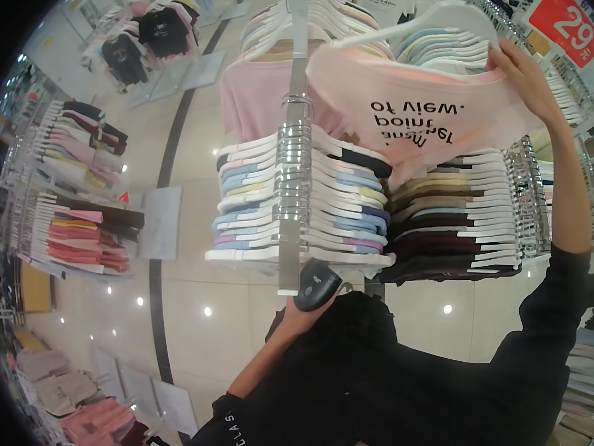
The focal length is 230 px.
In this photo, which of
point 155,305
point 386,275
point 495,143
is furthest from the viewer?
point 155,305

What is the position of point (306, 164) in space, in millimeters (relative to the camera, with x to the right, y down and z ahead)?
(13, -82, 316)

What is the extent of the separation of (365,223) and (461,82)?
34.3cm

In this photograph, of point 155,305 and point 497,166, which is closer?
point 497,166

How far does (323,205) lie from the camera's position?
41.9 centimetres

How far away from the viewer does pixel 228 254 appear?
0.464m

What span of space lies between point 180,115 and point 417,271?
94.00 inches

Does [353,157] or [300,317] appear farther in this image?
[353,157]

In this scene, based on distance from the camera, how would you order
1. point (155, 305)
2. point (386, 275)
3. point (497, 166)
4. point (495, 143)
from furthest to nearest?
point (155, 305), point (386, 275), point (497, 166), point (495, 143)

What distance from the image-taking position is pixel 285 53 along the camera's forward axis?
1.311ft

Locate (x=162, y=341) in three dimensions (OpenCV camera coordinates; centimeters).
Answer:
(-109.7, 90.9, 141.8)

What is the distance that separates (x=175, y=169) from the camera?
1735mm

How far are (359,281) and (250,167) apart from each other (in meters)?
1.193

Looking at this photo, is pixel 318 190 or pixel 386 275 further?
pixel 386 275

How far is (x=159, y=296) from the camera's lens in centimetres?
154.8

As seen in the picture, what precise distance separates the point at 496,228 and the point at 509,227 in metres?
0.033

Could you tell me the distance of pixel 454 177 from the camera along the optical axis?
438mm

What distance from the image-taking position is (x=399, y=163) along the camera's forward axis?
1.699 feet

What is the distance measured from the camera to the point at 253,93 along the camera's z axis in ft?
1.608

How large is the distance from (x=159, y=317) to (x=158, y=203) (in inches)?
35.55

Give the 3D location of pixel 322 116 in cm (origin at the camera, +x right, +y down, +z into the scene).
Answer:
(6.6, -29.9, 59.4)

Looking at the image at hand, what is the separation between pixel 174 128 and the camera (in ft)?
6.276

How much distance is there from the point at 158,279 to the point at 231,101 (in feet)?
5.354
